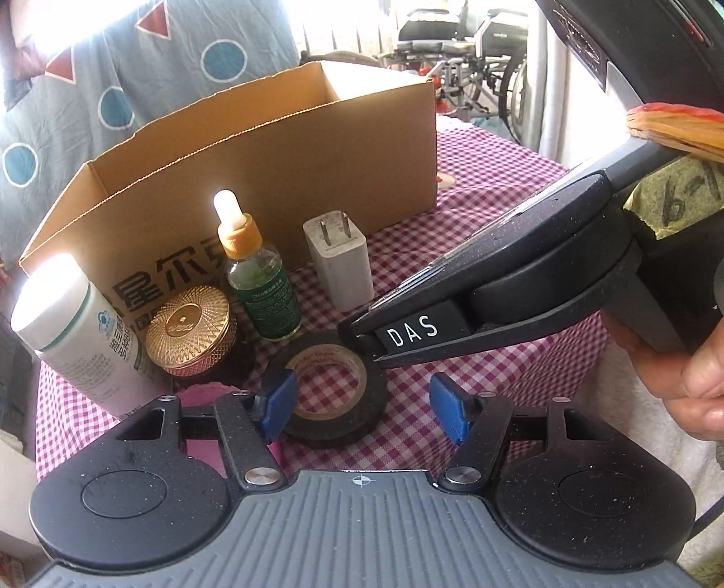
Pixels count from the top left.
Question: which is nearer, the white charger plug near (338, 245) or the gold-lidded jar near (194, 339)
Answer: Between the white charger plug near (338, 245) and the gold-lidded jar near (194, 339), the lens is nearest to the gold-lidded jar.

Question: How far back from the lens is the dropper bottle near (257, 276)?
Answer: The camera sees the dropper bottle near (257, 276) at a depth of 16.2 centimetres.

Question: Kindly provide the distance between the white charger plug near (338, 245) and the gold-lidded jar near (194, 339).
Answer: Taking depth into account, the white charger plug near (338, 245) and the gold-lidded jar near (194, 339) are 8.8 centimetres apart.

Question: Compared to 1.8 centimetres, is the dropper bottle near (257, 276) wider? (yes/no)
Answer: yes

